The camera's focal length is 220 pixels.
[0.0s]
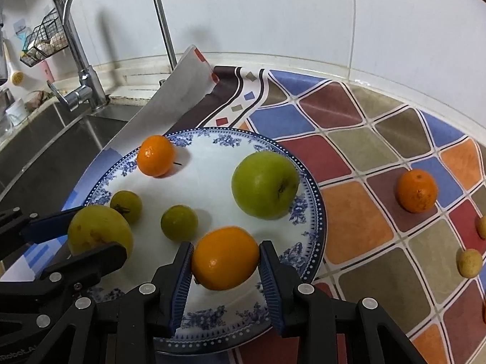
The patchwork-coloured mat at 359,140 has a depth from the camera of 22.3 cm.
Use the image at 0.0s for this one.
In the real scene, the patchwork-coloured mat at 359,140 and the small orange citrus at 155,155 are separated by 22.6 cm, point to point.
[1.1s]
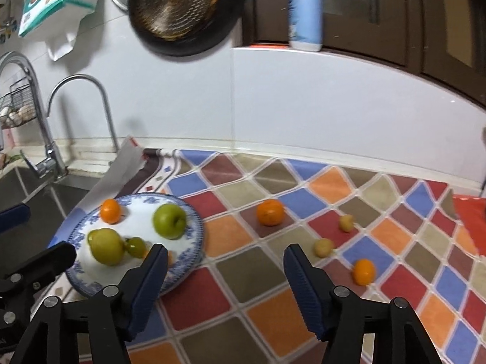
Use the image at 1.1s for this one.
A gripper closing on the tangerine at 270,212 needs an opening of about 4.3 cm.
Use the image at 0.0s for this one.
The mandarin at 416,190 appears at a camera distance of 13.7 cm.
